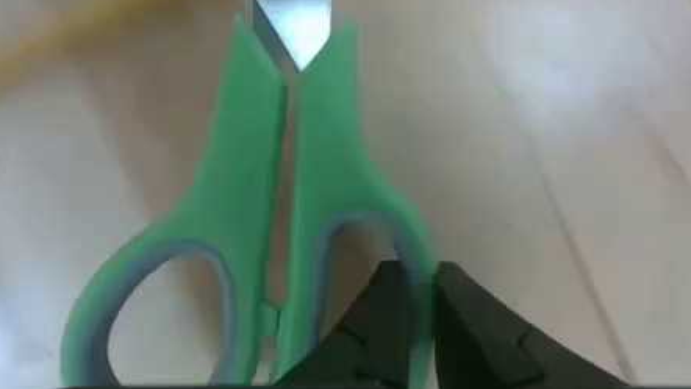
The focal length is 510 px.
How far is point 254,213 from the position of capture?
104mm

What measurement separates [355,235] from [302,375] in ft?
0.190

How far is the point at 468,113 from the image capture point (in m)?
0.112

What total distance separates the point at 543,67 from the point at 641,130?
25 mm

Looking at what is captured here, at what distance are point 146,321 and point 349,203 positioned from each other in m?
0.065

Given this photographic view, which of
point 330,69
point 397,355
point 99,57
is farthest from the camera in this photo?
point 99,57

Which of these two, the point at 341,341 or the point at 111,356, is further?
the point at 111,356

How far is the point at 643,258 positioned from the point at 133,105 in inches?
4.83

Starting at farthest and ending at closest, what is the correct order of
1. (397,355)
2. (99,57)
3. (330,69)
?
(99,57), (330,69), (397,355)

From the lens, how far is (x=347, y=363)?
0.211 feet

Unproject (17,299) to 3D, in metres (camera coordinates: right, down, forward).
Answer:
(-0.083, 0.027, 0.133)

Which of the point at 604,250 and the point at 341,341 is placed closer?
the point at 341,341

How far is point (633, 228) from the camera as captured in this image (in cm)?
10.8

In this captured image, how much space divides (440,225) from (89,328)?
0.079 metres

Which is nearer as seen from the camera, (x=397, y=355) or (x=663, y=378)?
(x=397, y=355)

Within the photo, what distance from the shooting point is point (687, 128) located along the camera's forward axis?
0.344 ft

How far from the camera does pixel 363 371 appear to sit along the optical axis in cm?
6.2

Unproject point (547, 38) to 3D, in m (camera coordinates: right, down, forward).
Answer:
(0.044, -0.034, 0.108)

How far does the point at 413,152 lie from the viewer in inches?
4.51

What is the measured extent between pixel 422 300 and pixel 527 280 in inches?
1.29

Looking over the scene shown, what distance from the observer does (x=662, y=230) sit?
10.7 cm

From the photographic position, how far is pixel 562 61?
0.354ft

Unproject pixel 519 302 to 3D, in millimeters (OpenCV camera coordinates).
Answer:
(40, 24, 113)
